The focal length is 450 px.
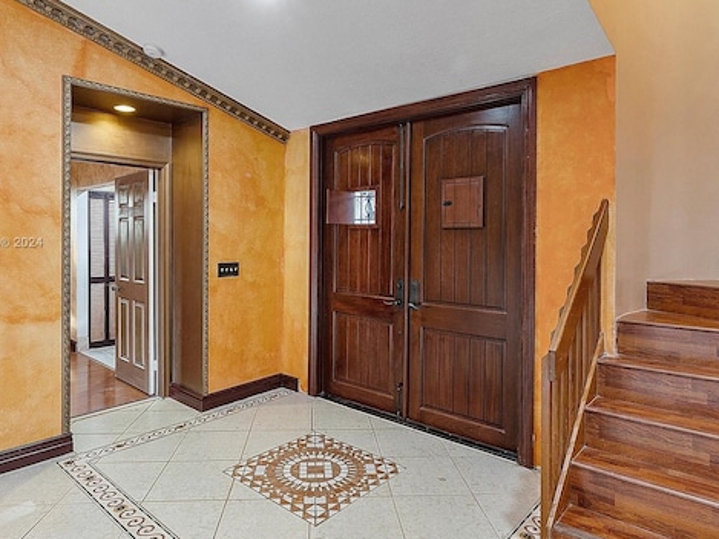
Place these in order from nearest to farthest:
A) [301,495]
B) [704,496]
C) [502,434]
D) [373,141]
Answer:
[704,496] < [301,495] < [502,434] < [373,141]

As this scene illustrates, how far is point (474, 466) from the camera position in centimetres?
295

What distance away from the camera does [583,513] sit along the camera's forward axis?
2.08 metres

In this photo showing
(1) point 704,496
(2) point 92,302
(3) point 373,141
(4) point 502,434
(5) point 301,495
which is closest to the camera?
(1) point 704,496

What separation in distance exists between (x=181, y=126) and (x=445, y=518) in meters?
3.49

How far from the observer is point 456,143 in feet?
10.6

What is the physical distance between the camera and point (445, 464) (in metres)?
2.96

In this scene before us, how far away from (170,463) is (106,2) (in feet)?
9.41

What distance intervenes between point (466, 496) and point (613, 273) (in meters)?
1.47

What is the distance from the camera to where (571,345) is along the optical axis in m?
2.09

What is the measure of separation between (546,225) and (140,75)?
299 cm

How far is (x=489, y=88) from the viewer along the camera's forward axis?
294 cm

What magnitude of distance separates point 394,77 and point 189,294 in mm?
2412

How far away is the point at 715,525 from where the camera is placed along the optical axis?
72.6 inches

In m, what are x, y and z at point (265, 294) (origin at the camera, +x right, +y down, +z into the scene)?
(-0.88, 0.23, 4.22)

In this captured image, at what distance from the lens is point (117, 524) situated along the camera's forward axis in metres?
2.23

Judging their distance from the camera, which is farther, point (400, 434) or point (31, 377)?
point (400, 434)

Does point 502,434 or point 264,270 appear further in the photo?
point 264,270

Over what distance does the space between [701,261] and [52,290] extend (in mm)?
4401

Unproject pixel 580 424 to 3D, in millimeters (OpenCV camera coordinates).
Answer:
(1034, 726, 2246)

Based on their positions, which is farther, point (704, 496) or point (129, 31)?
point (129, 31)

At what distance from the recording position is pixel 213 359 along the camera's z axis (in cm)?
379

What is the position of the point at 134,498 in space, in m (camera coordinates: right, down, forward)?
(-1.21, 1.22, 2.45)
